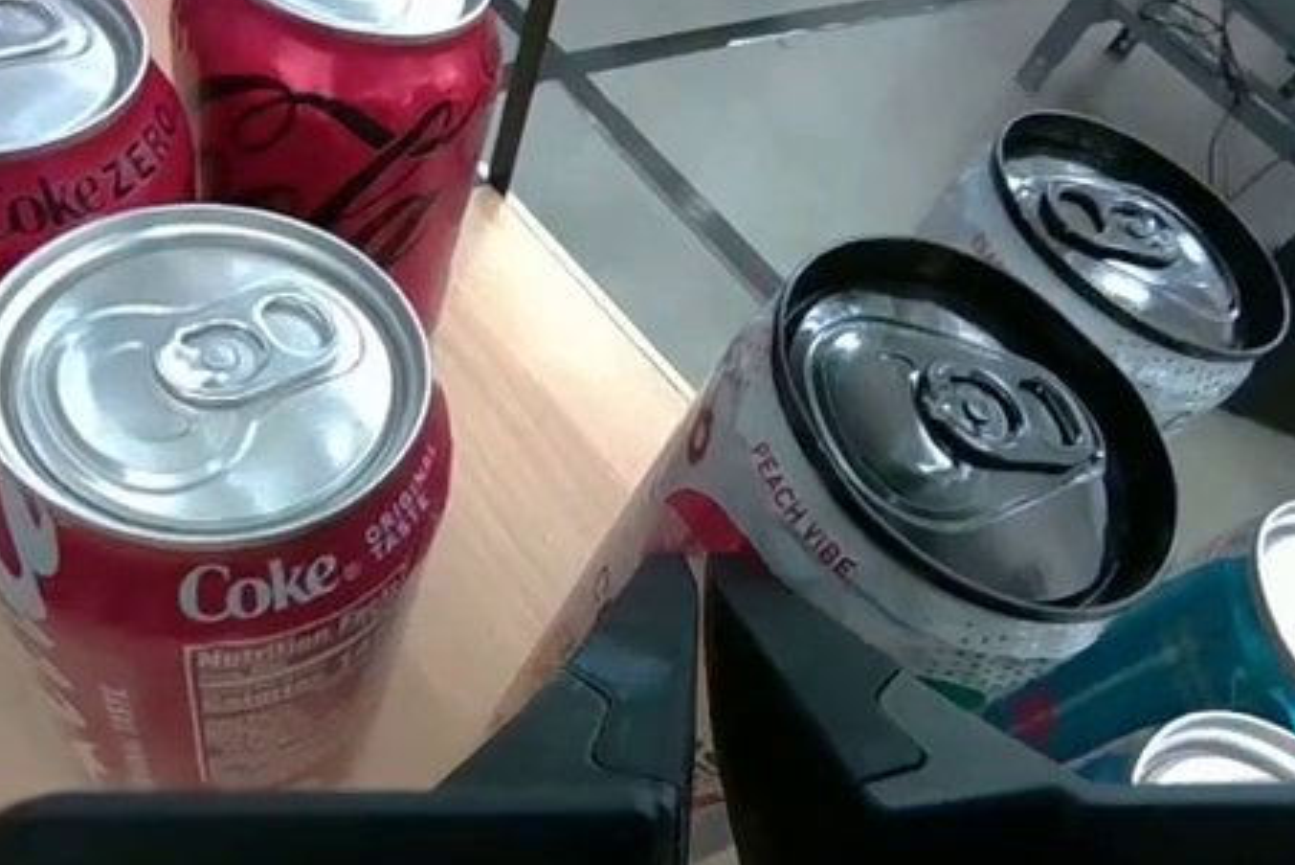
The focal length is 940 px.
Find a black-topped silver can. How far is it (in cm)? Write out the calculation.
Pixel: (1072, 205)
Opposite edges: (988, 147), (1253, 362)
Apparent span = √((1253 − 988)² + (362 − 147)²) = 341 px
Real span ≈ 5.1 cm
Distance = focal length × real span / apparent span = 940 × 5.1 / 341 = 14.1 cm
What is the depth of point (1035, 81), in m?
2.611
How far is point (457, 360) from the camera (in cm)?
29.0
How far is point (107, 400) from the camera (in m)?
0.110
